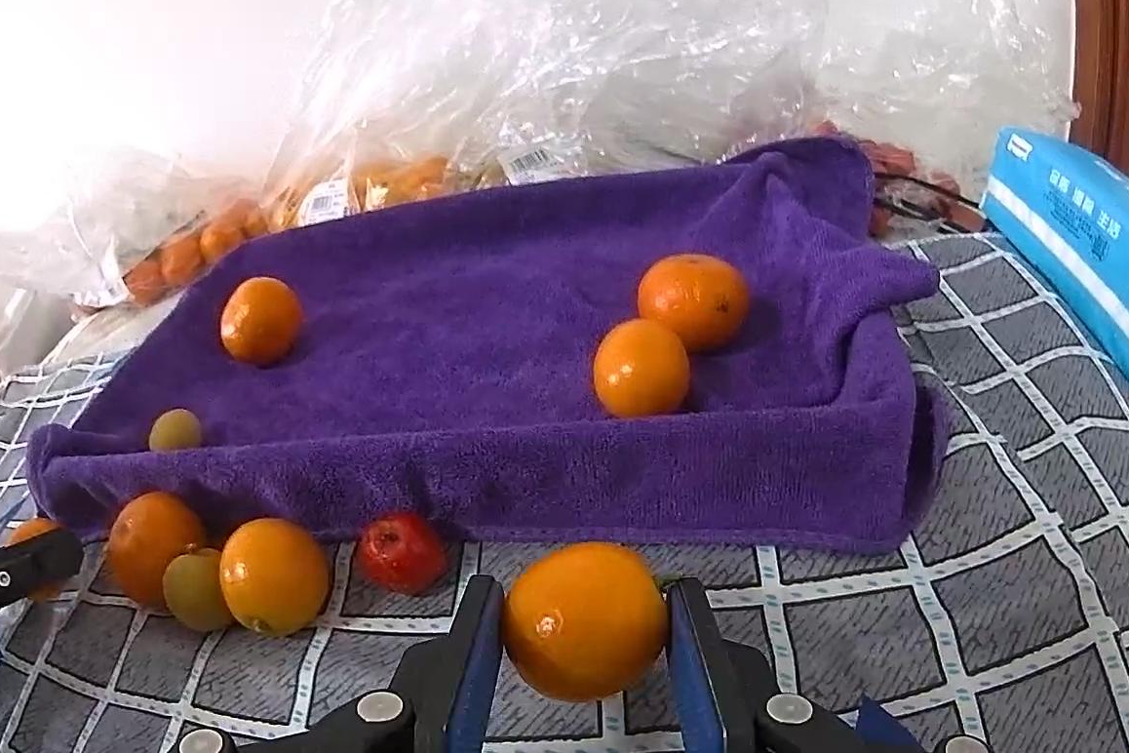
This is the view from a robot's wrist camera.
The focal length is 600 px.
1. To start with the leftmost of the two items in the image, which should the arm pick up, the orange located at [586, 612] or the small red fruit located at [403, 554]?
[A] the orange
[B] the small red fruit
[B] the small red fruit
2. If a pointer landed on the orange located at [586, 612] when it was meant for the small red fruit located at [403, 554], which direction would correct it, left or right?
[A] left
[B] right
[A] left
